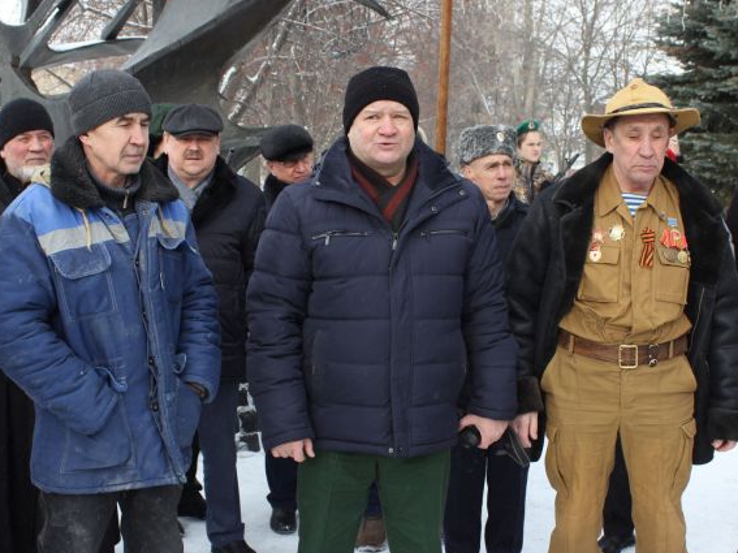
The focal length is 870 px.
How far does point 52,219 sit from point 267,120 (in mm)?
13819

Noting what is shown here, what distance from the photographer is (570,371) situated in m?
3.02

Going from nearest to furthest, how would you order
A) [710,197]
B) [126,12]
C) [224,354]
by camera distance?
[710,197]
[224,354]
[126,12]

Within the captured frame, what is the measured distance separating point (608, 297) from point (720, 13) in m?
10.2

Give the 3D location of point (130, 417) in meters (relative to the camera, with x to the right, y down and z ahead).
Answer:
(-0.68, 0.40, 2.51)

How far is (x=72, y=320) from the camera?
2454 mm

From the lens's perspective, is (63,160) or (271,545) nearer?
(63,160)

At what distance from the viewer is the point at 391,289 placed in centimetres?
262

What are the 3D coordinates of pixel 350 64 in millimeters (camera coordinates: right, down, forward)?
(-337, -3946, 16088)

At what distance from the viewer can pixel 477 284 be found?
279 cm

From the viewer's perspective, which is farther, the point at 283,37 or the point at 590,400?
the point at 283,37

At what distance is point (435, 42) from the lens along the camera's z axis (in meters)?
17.7

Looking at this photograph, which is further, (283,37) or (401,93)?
(283,37)

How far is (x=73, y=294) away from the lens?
2.44 metres

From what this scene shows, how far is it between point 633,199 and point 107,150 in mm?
1751

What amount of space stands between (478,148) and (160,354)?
5.48 feet

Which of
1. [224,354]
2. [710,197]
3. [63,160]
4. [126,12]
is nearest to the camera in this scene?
[63,160]

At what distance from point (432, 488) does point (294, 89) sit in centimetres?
1334

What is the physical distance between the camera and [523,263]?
3.06 m

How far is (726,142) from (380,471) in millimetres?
10458

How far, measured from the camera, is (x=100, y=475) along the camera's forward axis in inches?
97.4

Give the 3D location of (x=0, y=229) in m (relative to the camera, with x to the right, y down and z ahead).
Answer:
(-1.03, -0.13, 2.45)

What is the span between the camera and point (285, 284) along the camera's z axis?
8.72ft
